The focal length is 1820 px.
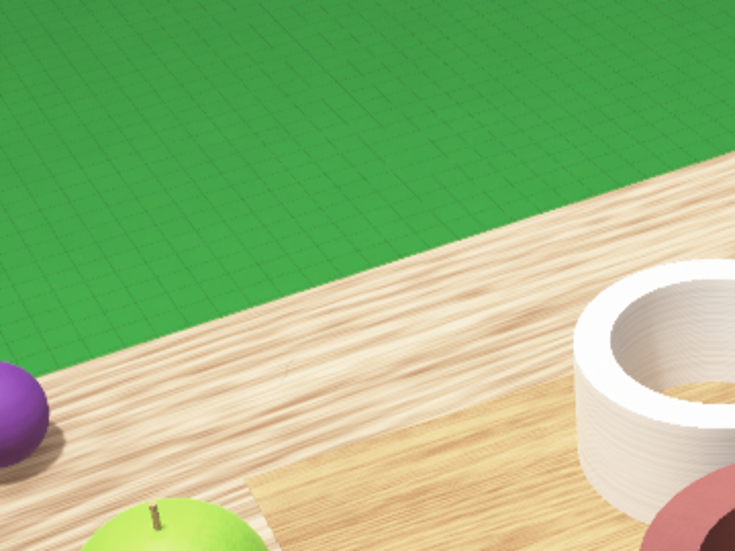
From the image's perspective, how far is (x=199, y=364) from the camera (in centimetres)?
73.4

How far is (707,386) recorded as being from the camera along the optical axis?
688 mm

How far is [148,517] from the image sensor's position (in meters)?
0.565

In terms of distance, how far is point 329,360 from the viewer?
728 millimetres

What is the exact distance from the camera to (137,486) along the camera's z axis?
67.4 cm

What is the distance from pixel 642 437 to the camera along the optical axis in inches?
23.88
